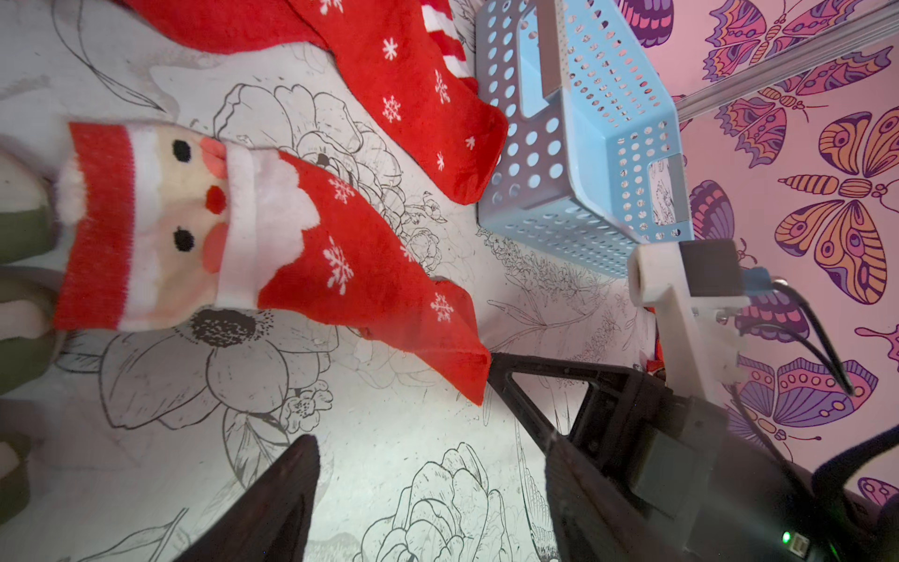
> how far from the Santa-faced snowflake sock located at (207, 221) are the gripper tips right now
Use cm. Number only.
12.0
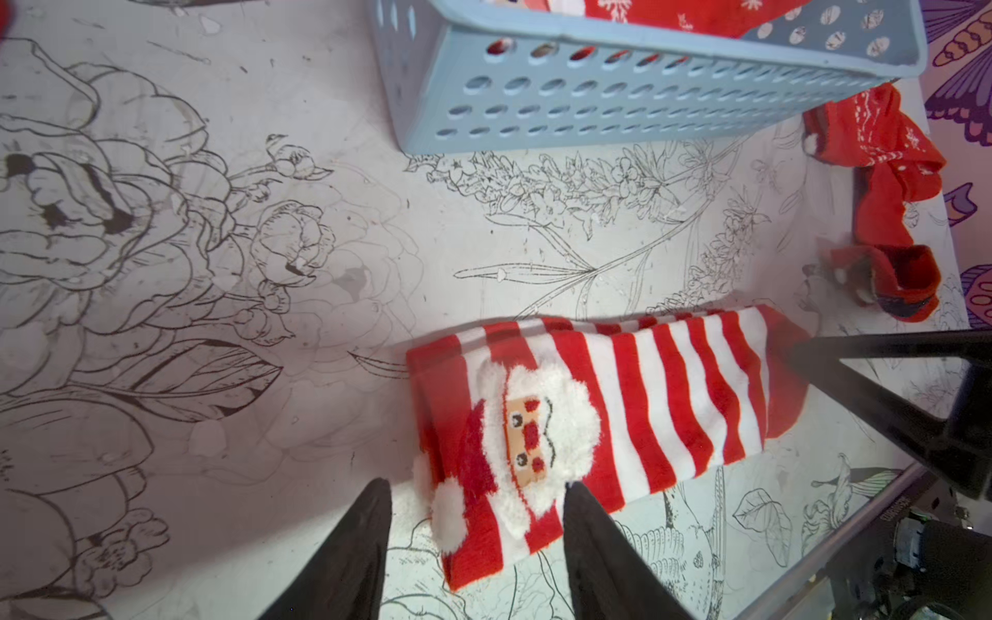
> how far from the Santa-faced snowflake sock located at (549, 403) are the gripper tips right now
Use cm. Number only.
6.3
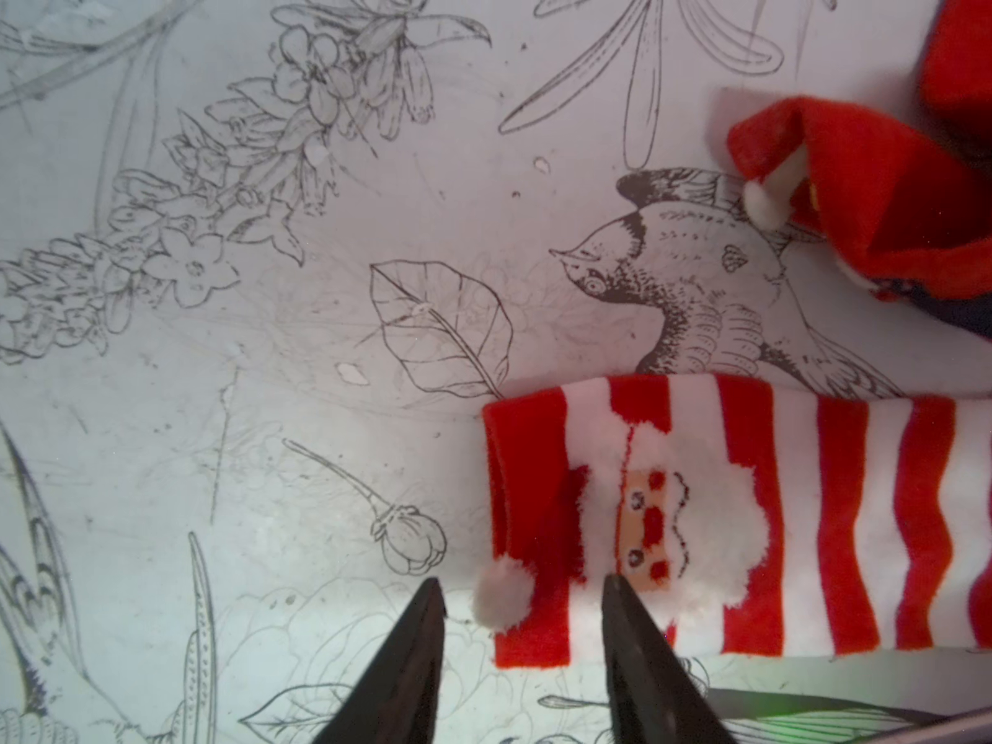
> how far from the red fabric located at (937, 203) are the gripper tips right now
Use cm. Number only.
13.0
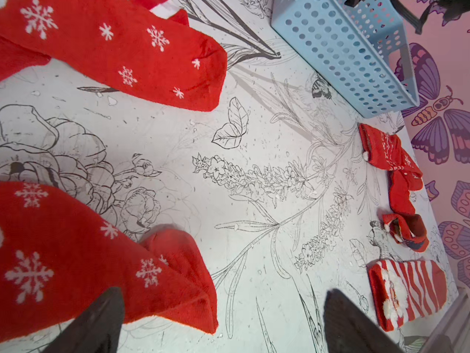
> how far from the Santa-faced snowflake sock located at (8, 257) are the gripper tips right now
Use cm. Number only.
11.3
